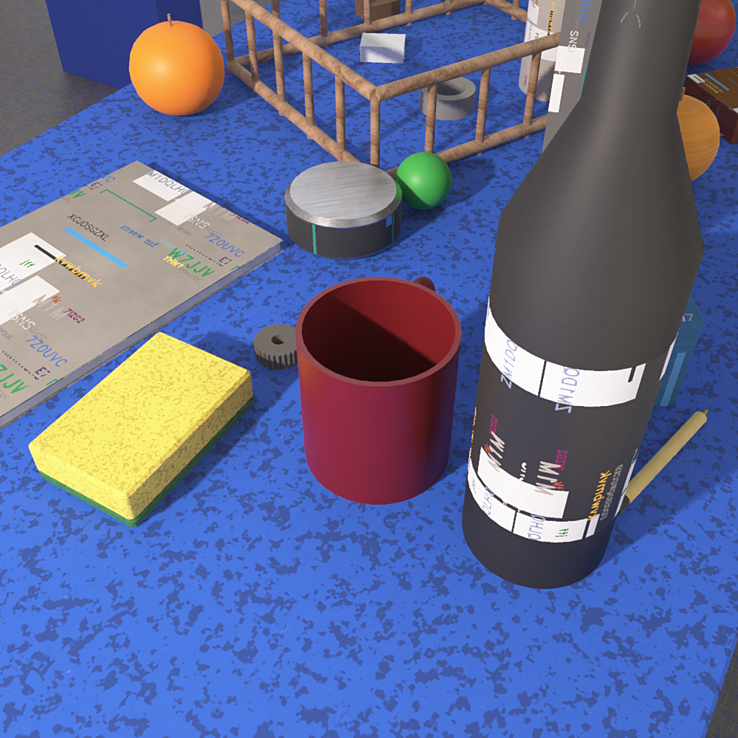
Query: Does the block @ (x=382, y=48) lie farther from the camera than the mug @ (x=381, y=418)?
Result: yes
Query: Who's farther from the camera here, the can @ (x=343, y=210) or the sponge @ (x=143, y=427)? Tell me briefly.
Result: I'd go with the can.
Query: Could you check if point (x=679, y=229) is closer to the camera than 20 cm?
Result: no
Query: Point (x=640, y=477) further away than point (x=571, y=255)?
Result: yes
Query: Which has more distance from the camera: point (x=34, y=158) or point (x=32, y=533)? Tell me briefly.
Result: Point (x=34, y=158), I'd say.
